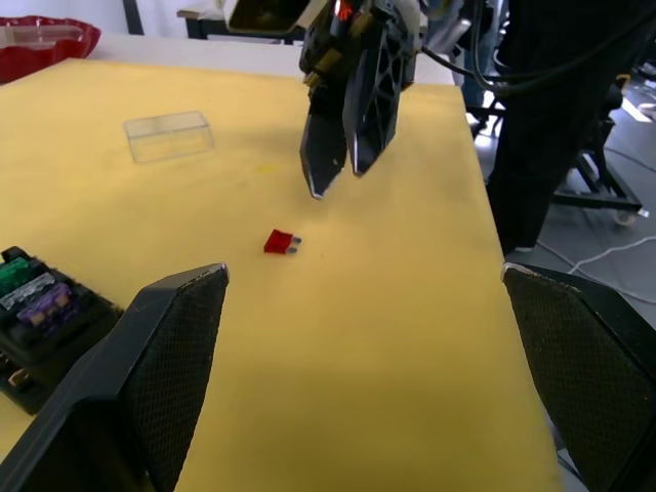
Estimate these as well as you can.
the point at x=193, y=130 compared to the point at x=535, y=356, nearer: The point at x=535, y=356
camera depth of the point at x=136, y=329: 7 cm
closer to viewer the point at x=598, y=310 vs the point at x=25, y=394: The point at x=598, y=310
